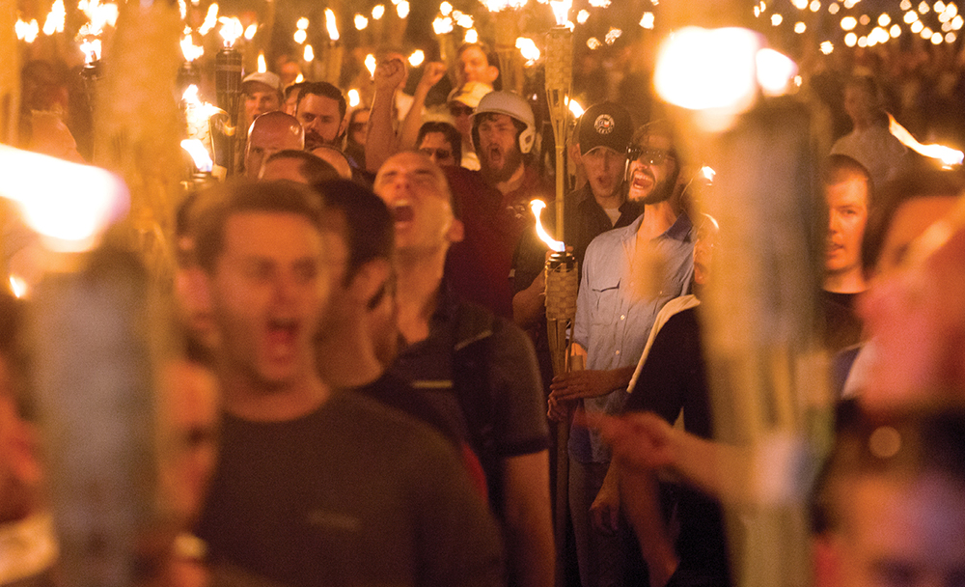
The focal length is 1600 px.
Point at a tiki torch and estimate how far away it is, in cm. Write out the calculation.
Position in the image: (230, 86)
Edge pixels: (226, 18), (230, 173)
Size in pixels = sqrt((230 - 226)^2 + (173 - 18)^2) = 155 px
Actual size ≈ 43.2 cm
Distance from the camera = focal length * actual size / size in pixels = 1600 * 43.2 / 155 = 445.9 cm
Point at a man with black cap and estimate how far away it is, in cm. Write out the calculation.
Position in the image: (579, 207)
Edge pixels: (519, 324), (629, 114)
Size in pixels = sqrt((629 - 519)^2 + (324 - 114)^2) = 237 px
Actual size ≈ 68.2 cm
Distance from the camera = focal length * actual size / size in pixels = 1600 * 68.2 / 237 = 460.4 cm
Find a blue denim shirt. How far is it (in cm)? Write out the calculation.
Position in the image: (622, 311)
Edge pixels: (574, 458), (680, 214)
Size in pixels = sqrt((680 - 574)^2 + (458 - 214)^2) = 266 px
Actual size ≈ 68.6 cm
Distance from the camera = focal length * actual size / size in pixels = 1600 * 68.6 / 266 = 412.6 cm
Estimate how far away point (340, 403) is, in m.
2.650
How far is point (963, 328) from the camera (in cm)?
233.1
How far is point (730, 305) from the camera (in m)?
2.391
